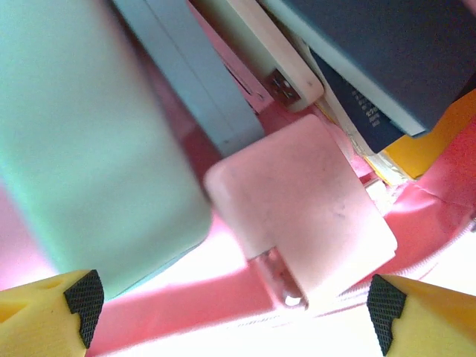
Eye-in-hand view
Q: From the viewpoint of someone looking back toward the camera, is the mint green case at (x=89, y=148) on their right or left?
A: right
Q: Measured horizontally, which side edge of the photo is a shorter distance from the mint green case at (x=89, y=148): right or left?
A: left
